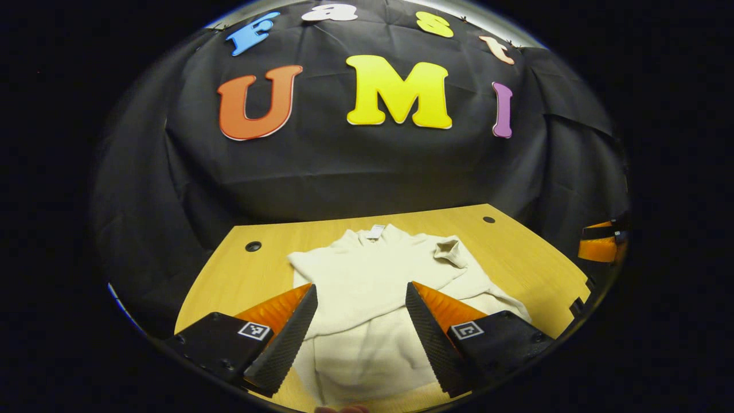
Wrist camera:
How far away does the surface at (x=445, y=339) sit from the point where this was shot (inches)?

I'd say 2.5 in.

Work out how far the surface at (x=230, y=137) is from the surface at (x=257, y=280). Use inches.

Close to 19.5 in.

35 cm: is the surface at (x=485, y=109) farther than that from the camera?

yes

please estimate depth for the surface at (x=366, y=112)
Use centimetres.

Somewhere near 48.6 cm.

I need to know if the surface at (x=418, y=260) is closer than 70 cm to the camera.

yes

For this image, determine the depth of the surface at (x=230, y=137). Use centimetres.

Close to 43.3 cm.

